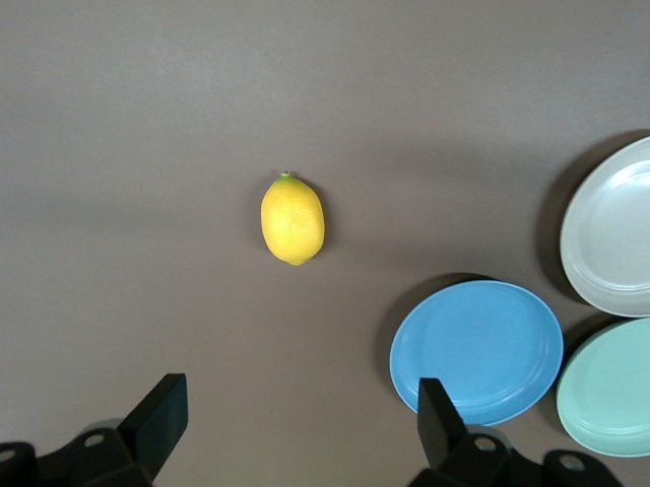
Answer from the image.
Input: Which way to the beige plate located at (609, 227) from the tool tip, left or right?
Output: Right
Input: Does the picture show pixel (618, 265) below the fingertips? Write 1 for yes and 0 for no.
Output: 0
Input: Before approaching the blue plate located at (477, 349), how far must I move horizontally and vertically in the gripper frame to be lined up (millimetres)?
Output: Right: 189 millimeters, then down: 86 millimeters
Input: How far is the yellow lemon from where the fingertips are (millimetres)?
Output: About 229 millimeters
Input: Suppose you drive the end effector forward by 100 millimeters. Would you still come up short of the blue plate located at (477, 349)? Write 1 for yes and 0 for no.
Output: 1
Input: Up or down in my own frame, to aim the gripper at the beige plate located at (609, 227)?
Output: Up
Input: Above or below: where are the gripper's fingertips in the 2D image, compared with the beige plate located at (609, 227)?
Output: Below
